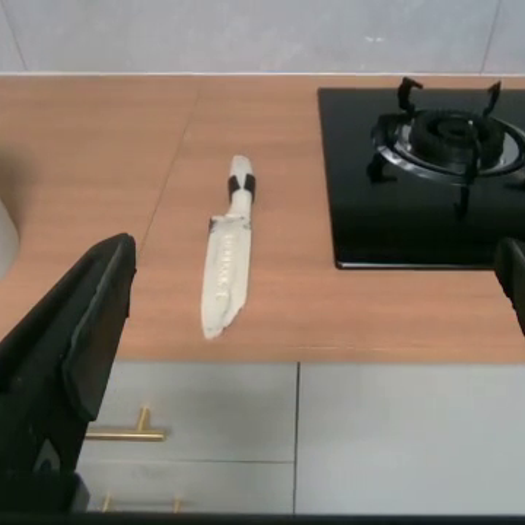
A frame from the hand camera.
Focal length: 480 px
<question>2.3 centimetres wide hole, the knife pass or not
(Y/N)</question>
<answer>N</answer>
